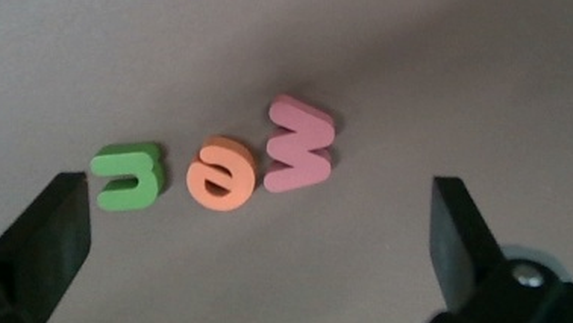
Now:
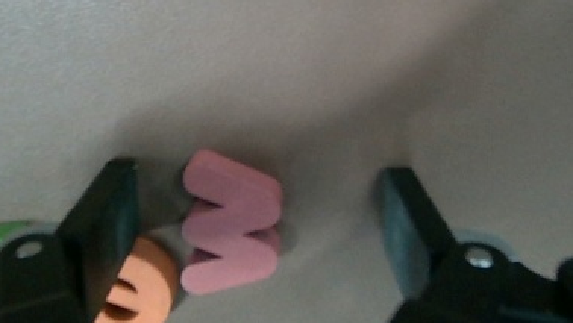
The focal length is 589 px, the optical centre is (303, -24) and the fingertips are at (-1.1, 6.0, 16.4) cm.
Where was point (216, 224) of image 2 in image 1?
[289, 144]
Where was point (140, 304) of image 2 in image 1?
[233, 185]
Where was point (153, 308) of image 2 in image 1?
[242, 189]
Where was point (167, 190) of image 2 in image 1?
[255, 119]
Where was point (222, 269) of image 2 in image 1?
[292, 175]
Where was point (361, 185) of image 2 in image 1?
[390, 118]
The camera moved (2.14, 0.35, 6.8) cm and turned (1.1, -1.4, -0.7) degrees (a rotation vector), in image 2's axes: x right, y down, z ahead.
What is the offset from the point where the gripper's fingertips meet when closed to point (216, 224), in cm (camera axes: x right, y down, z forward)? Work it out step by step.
Same point in image 1: (289, 144)
Lens distortion: small
Corrected for the turn = (289, 144) rotated by (-1.1, 1.4, 0.7) degrees = (301, 156)
Disparity in x = 301 - 216 = 85 px
Pixels from centre = 301 - 303 = -2 px
Depth = (focal length * move right - pixels from centre * move ahead) / disparity = (589 * 2.14 - (-2) * 6.8) / 85 = (1260.46 - (-13.6)) / 85 = 1274.06 / 85 = 15.0 cm
Right of the camera = (x - centre x) * depth / focal length = (216 - 303) * 15.0 / 589 = -2.2 cm
Down from the camera = (y - centre y) * depth / focal length = (224 - (-24)) * 15.0 / 589 = 6.3 cm
Offset = (right, down, depth) - fingertips = (-2.2, 6.3, 15.0) - (-1.1, 6.0, 16.4) = (-1.1, 0.3, -1.4) cm
Is that point where the fingertips would close? yes
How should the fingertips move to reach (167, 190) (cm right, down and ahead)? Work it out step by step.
Same point in image 1: (255, 119)
Lens distortion: small
Corrected for the turn = (255, 119) rotated by (-1.1, 1.4, 0.7) degrees = (267, 130)
Disparity in x = 267 - 167 = 100 px
Pixels from centre = 267 - 303 = -36 px
Depth = (focal length * move right - pixels from centre * move ahead) / disparity = (589 * 2.14 - (-36) * 6.8) / 100 = (1260.46 - (-244.8)) / 100 = 1505.26 / 100 = 15.1 cm
Right of the camera = (x - centre x) * depth / focal length = (167 - 303) * 15.1 / 589 = -3.5 cm
Down from the camera = (y - centre y) * depth / focal length = (190 - (-24)) * 15.1 / 589 = 5.5 cm
Offset = (right, down, depth) - fingertips = (-3.5, 5.5, 15.1) - (-1.1, 6.0, 16.4) = (-2.4, -0.5, -1.3) cm
Is that point where the fingertips would close? maybe
